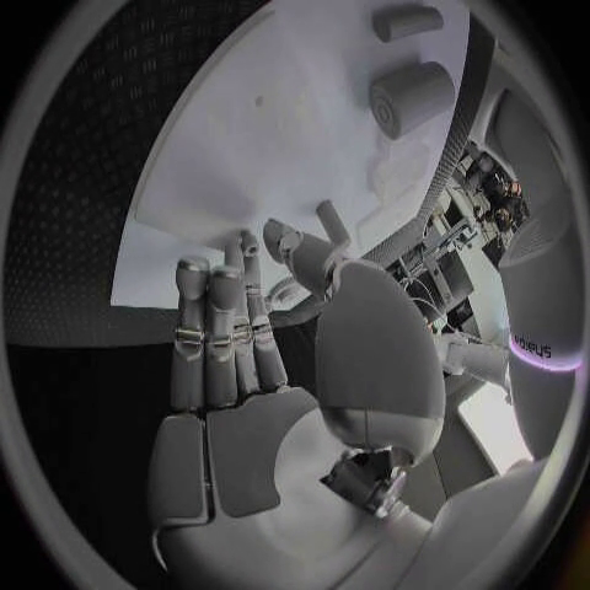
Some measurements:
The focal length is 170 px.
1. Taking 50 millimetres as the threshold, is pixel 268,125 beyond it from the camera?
Yes
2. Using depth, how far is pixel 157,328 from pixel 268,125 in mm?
270 millimetres
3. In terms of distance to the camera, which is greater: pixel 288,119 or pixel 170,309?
Pixel 170,309
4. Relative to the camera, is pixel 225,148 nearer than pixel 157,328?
Yes
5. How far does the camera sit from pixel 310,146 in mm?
100 millimetres
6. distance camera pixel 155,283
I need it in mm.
132 millimetres
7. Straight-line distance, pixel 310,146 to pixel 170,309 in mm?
228 millimetres
